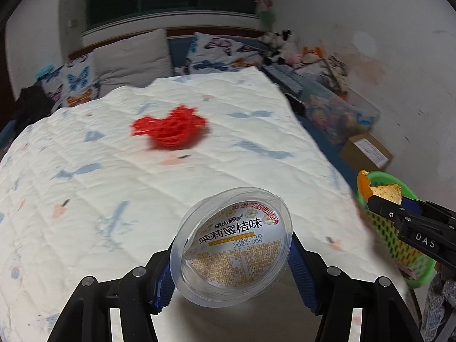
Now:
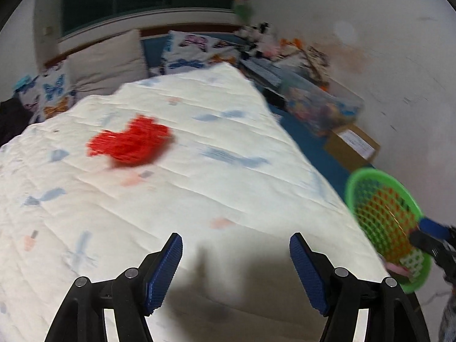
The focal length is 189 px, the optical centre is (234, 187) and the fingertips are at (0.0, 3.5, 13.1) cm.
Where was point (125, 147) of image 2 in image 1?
[167, 130]
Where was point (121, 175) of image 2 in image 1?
[160, 155]
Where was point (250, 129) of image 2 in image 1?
[276, 127]
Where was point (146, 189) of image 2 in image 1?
[185, 168]
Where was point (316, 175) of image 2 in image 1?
[333, 171]
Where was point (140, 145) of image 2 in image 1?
[181, 130]
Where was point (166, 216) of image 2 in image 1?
[203, 192]
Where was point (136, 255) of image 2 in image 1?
[174, 223]
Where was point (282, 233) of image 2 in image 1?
[303, 214]
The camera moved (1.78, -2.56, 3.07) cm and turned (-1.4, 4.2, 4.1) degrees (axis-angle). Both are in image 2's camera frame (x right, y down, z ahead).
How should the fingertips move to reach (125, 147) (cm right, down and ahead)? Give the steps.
Same point in image 1: (167, 130)
Lens distortion: too large to triangulate
Estimated depth ≈ 18.3 cm
Right of the camera ≈ -12.3 cm
Down from the camera ≈ -4.6 cm
Offset = (right, down, depth) − fingertips = (-12.3, -4.6, 18.3) − (0.0, 3.5, 13.1) = (-12.3, -8.1, 5.2) cm
Is that point where the fingertips would close? no
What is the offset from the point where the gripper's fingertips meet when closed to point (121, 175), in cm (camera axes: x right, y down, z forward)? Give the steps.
Same point in image 1: (160, 155)
Lens distortion: too large to triangulate
Estimated depth ≈ 20.2 cm
Right of the camera ≈ -14.0 cm
Down from the camera ≈ -1.6 cm
Offset = (right, down, depth) − fingertips = (-14.0, -1.6, 20.2) − (0.0, 3.5, 13.1) = (-14.0, -5.1, 7.1) cm
Is that point where the fingertips would close? no
